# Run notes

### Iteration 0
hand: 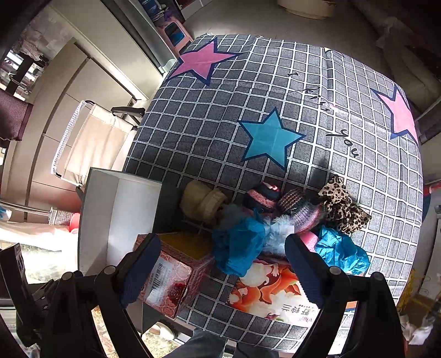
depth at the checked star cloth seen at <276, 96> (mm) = 322
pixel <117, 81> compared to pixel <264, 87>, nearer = pixel <264, 87>
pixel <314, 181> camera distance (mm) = 277

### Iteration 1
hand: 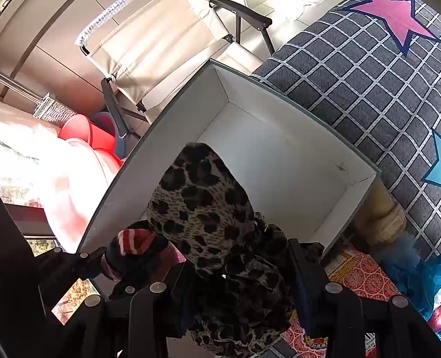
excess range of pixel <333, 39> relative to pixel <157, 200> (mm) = 197
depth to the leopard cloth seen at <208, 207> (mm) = 84
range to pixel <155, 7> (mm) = 533
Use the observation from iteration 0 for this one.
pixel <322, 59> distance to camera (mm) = 305
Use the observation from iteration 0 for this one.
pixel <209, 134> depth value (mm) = 341
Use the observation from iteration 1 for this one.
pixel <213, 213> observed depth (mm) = 85
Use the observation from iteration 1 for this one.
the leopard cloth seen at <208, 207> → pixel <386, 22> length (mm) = 472
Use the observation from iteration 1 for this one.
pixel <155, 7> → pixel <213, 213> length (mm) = 733
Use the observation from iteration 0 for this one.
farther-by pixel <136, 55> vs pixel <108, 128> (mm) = 171
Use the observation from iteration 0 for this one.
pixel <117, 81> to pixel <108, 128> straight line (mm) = 617
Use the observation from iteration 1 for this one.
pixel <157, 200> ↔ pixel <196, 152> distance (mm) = 24
